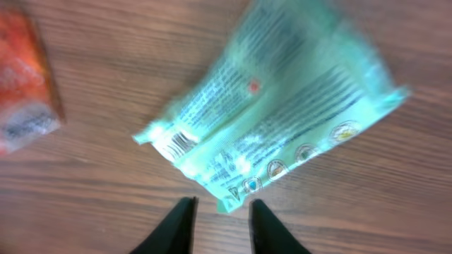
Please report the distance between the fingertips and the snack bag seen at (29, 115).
Estimated at 13.7 cm.
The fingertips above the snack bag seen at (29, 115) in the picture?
No.
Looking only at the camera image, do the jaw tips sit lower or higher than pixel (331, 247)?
The jaw tips are higher in the camera image.
